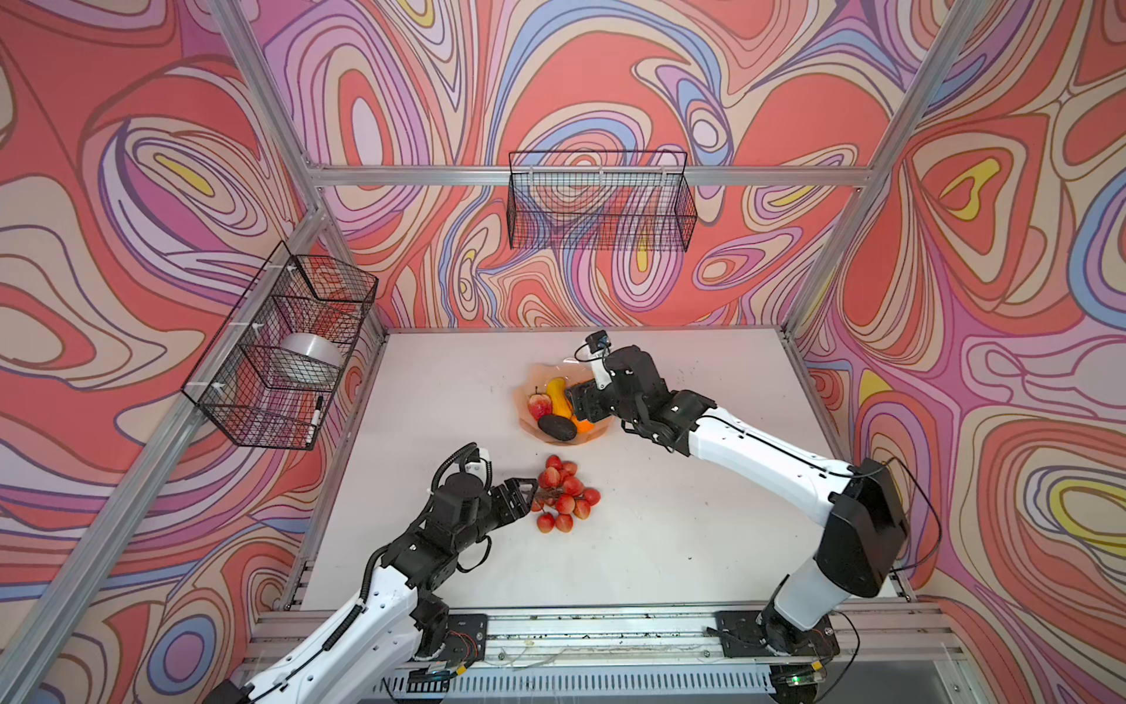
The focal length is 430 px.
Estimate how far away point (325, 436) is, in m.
1.002
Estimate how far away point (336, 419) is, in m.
1.056
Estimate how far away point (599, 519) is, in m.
0.890
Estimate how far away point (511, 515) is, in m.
0.706
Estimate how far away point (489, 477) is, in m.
0.702
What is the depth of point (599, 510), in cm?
90.1
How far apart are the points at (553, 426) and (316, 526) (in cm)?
55.2
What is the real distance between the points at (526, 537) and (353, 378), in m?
0.641
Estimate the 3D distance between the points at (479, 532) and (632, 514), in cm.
35.3
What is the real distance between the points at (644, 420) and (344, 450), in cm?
79.1
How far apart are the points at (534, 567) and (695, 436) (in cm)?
47.9
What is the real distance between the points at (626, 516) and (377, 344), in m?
0.867
